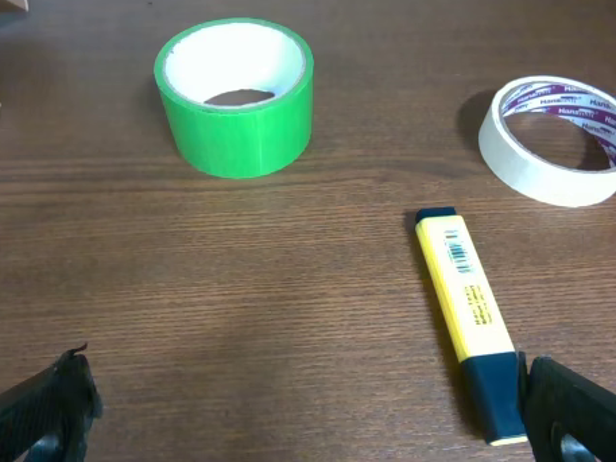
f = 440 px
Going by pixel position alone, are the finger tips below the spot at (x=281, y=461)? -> No.
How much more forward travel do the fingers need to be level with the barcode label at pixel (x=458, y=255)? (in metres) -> 0.119 metres more.
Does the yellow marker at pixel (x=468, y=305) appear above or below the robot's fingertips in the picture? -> The yellow marker at pixel (x=468, y=305) appears above the robot's fingertips in the picture.
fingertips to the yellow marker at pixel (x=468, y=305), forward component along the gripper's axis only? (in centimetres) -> Close to 9.5 centimetres.
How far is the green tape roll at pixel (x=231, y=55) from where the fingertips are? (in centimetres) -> Something like 23.8 centimetres.
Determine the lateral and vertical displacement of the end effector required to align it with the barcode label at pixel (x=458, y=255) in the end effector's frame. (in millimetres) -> In the gripper frame, pointing the fingers straight at the barcode label at pixel (x=458, y=255) calls for a shift of 73 millimetres to the right and 36 millimetres down.
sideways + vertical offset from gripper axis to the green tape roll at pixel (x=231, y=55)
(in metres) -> Move the gripper 0.052 metres to the left and 0.049 metres up.
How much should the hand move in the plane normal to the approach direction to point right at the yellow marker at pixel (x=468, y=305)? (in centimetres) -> In the end effector's frame, pointing the fingers straight at the yellow marker at pixel (x=468, y=305) calls for a shift of 7.2 centimetres to the right and 4.9 centimetres down.
